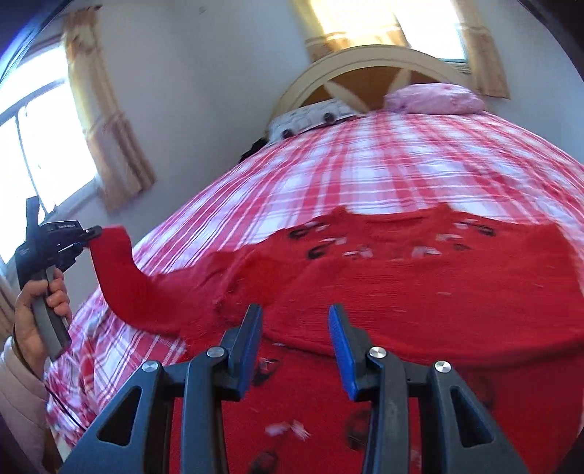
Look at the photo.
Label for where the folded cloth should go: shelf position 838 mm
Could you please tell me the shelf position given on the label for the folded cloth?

The label gives the shelf position as 838 mm.

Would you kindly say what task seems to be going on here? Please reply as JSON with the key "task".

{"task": "handling or spreading out a red cloth on a bed"}

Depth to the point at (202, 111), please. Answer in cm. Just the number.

158.3

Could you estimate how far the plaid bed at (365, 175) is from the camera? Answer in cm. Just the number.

43.2

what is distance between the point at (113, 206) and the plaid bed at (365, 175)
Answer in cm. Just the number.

143.5

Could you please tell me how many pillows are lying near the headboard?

Two pillows

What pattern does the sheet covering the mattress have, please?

Plaid checks

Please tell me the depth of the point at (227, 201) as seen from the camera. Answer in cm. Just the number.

58.3

